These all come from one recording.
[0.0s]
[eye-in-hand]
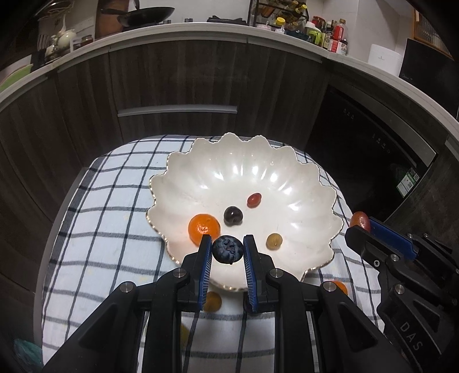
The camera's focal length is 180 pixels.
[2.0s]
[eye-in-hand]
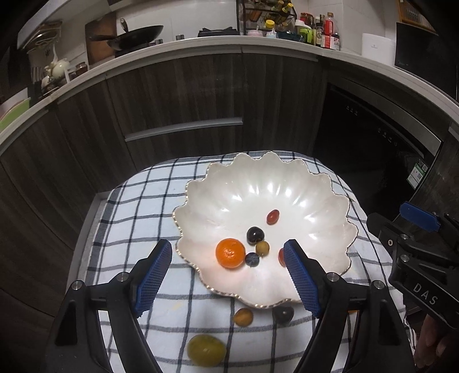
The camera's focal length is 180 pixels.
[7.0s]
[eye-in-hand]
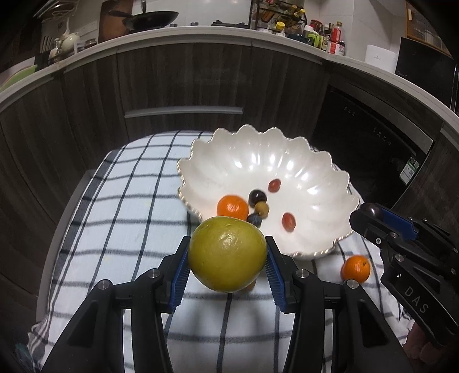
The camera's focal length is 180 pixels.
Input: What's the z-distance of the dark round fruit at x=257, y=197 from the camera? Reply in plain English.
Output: About 10.4 inches from the camera.
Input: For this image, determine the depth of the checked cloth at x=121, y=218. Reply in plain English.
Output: About 9.4 inches.
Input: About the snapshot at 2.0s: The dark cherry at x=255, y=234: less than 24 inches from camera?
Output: Yes.
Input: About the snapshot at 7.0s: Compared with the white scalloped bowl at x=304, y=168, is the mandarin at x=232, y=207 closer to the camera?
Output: Yes.
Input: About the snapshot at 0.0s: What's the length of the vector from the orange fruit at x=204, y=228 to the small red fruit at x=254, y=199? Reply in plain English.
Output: Straight line: 4.2 inches.
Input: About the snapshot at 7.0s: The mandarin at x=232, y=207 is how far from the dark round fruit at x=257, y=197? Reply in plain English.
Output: Around 2.1 inches, point to point.
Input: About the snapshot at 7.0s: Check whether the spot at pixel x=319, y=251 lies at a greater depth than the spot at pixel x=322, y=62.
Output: No.
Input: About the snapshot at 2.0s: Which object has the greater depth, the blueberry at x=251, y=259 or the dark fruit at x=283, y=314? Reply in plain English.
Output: Looks like the blueberry.
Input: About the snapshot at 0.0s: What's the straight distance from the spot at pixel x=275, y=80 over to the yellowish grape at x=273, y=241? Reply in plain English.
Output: Approximately 28.1 inches.
